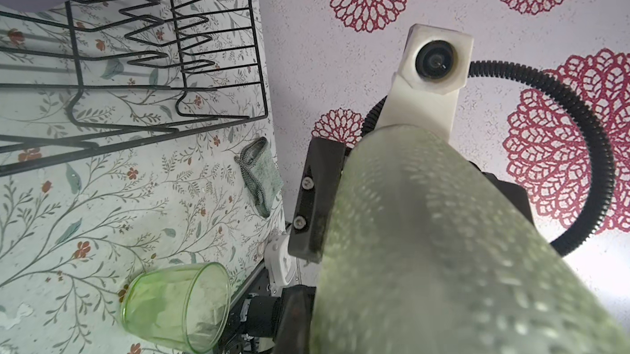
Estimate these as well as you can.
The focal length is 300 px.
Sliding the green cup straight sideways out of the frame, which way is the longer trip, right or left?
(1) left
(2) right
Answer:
2
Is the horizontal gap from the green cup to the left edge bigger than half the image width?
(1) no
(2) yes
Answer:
1
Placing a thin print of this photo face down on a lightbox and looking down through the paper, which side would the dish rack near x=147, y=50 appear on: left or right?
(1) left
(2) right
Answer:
2
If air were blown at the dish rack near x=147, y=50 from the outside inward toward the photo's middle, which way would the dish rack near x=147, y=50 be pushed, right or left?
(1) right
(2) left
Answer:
1
